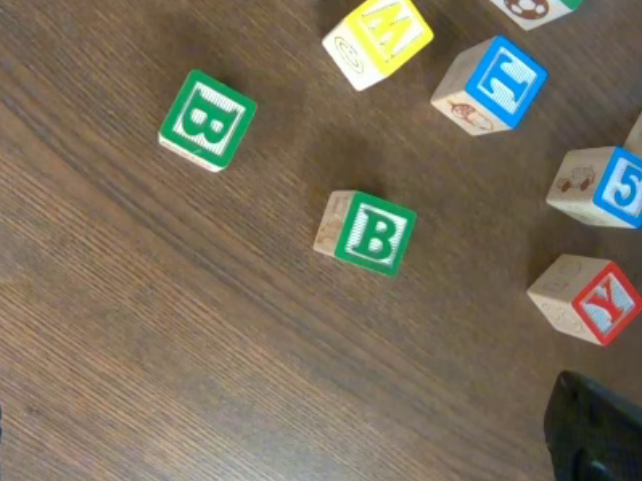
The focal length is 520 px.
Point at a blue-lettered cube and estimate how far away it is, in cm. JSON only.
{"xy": [607, 182], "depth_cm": 23.9}
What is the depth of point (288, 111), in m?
0.24
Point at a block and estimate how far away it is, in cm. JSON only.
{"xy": [382, 34], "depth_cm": 21.6}
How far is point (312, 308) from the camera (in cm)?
24.9
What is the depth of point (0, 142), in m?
0.22
